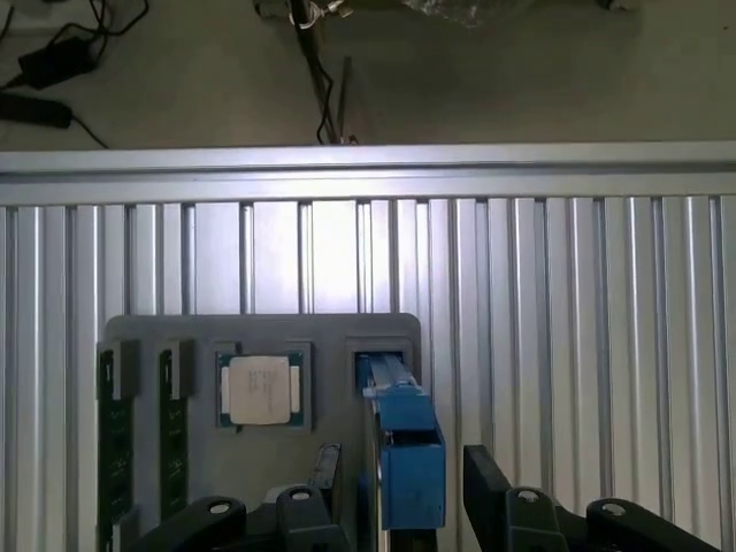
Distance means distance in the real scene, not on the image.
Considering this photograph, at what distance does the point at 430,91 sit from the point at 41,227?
3.416ft

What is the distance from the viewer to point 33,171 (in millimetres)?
300

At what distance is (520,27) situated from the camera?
1.18 metres

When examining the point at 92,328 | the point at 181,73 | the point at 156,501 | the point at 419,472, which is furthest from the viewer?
the point at 181,73

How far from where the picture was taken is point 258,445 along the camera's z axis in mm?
293

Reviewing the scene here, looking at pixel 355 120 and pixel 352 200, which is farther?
pixel 355 120

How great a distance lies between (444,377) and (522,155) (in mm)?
158

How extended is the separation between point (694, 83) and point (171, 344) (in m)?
1.45

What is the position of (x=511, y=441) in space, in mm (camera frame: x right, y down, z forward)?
(96, 106, 300)

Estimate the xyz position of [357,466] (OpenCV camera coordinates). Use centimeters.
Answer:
(-0.7, 11.9, 29.1)

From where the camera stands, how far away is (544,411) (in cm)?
30.1

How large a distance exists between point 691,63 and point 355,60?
2.905 ft

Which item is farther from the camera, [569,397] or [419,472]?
[569,397]

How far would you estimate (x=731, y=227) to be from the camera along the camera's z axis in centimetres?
30.9

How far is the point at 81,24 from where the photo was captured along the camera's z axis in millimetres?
1121

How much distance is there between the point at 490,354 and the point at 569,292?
6.8 centimetres

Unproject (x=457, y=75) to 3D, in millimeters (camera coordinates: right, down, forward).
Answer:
(232, -532, 1163)

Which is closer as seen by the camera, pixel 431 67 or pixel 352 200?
pixel 352 200

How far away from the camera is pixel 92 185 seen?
301mm

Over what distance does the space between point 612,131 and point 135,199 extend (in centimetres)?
121.8

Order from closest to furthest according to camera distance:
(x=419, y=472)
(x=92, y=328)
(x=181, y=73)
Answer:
(x=419, y=472) → (x=92, y=328) → (x=181, y=73)

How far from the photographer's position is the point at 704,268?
307mm

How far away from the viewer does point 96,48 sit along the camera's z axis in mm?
1139
